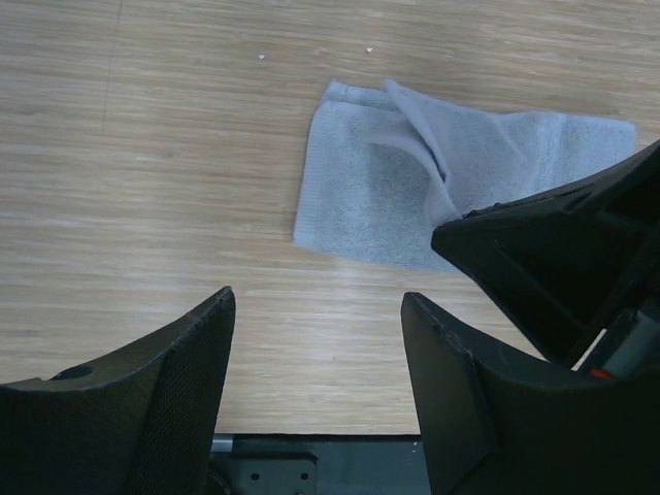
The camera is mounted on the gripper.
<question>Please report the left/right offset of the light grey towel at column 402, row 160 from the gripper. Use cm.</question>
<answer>right 6.1</answer>
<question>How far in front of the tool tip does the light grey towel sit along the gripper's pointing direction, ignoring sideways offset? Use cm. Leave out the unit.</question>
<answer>17.6</answer>
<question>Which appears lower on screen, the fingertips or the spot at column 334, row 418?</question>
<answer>the spot at column 334, row 418</answer>
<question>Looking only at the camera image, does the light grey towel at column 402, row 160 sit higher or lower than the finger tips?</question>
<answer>higher</answer>
